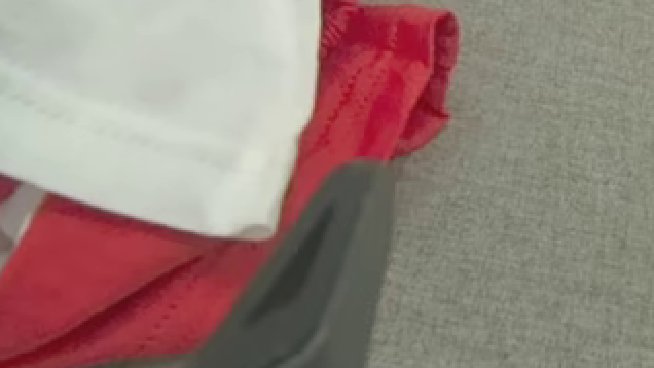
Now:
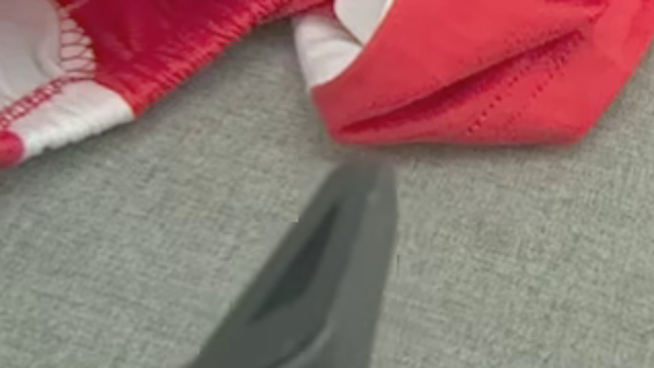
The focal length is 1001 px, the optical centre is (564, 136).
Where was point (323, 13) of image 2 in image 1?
out of view
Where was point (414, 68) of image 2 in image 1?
[57, 300]
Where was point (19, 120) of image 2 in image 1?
out of view
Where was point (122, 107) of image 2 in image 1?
out of view
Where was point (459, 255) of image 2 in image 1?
out of view
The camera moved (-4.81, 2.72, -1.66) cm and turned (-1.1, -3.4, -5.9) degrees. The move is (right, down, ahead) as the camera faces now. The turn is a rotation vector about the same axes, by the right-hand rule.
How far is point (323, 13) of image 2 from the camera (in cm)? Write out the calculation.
Match in image 1: out of view, so can't triangulate
Depth ≈ 21.0 cm
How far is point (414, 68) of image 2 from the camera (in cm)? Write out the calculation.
Match in image 1: (57, 300)
Lens distortion: small
With the camera's turn undone = (57, 300) rotated by (1.1, 3.4, 5.9) degrees = (118, 228)
Shift in x = 118 - 414 = -296 px
Pixels from centre = 118 - 564 = -446 px
Depth = (focal length · move right - pixels from centre · move ahead) / shift = (1001 · (-4.81) - (-446) · (-1.66)) / (-296) = (-4814.81 - 740.36) / (-296) = -5555.17 / (-296) = 18.8 cm
